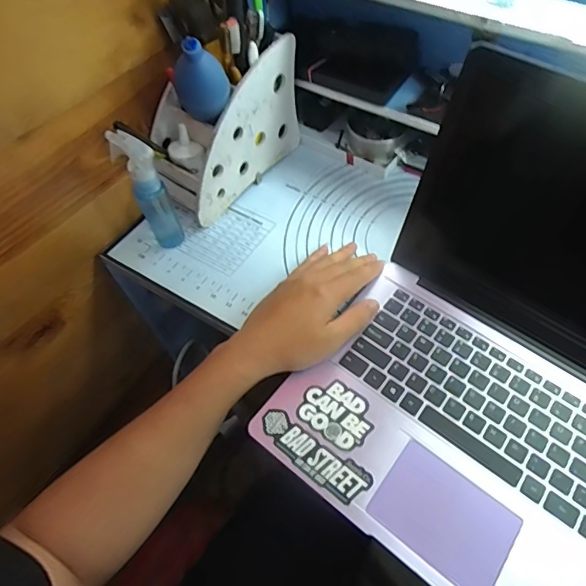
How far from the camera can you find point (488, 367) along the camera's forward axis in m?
0.386

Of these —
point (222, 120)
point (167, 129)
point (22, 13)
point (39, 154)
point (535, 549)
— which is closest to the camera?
point (535, 549)

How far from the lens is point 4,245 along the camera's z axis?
1.379ft

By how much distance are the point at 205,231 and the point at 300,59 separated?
8.79 inches

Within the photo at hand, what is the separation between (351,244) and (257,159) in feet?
0.508

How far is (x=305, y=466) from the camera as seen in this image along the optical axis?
360 mm

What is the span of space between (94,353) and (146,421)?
0.758ft

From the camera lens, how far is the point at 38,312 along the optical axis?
0.484m

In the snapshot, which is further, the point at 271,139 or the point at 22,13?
the point at 271,139

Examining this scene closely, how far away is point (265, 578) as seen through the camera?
21.62 inches

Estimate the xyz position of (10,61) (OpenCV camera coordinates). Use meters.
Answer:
(-0.209, -0.175, 0.351)

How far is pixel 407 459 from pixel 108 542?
0.243m

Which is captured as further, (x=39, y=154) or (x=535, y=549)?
(x=39, y=154)

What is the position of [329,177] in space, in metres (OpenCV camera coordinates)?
(0.047, -0.145, 0.547)

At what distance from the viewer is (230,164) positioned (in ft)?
1.609

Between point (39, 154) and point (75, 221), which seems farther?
point (75, 221)

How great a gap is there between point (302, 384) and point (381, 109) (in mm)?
311

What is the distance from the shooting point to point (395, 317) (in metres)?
0.423

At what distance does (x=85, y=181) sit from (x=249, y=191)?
17.3 cm

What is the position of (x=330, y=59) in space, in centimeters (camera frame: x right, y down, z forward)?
(4.5, -27.1, 50.3)

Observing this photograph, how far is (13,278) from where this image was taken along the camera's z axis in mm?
442

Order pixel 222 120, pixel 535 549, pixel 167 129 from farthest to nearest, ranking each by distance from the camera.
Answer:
1. pixel 167 129
2. pixel 222 120
3. pixel 535 549

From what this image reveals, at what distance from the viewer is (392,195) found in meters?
0.523
